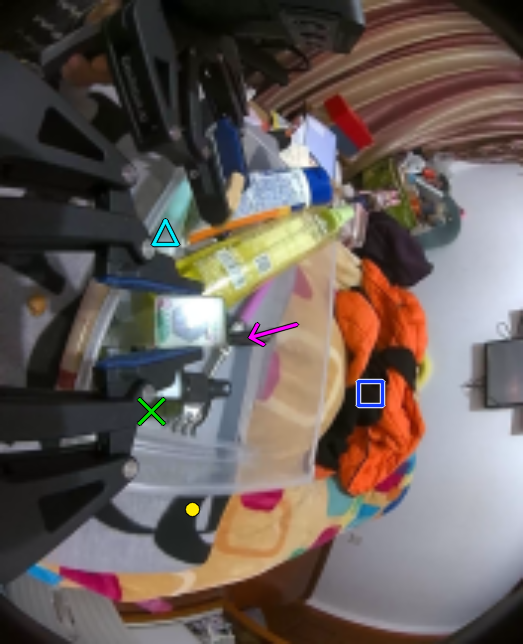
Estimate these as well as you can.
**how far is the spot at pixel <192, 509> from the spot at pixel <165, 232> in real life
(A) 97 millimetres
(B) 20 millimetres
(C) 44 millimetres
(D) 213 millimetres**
D

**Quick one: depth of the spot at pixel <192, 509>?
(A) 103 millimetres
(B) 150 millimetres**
B

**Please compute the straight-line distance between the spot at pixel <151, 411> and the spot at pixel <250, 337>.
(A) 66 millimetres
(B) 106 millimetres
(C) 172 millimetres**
B

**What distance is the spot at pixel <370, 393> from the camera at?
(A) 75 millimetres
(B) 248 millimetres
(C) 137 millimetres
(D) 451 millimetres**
D

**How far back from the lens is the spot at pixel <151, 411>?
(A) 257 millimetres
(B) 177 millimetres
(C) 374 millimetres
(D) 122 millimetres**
D

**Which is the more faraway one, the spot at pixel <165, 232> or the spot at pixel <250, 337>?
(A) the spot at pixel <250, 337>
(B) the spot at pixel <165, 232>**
A

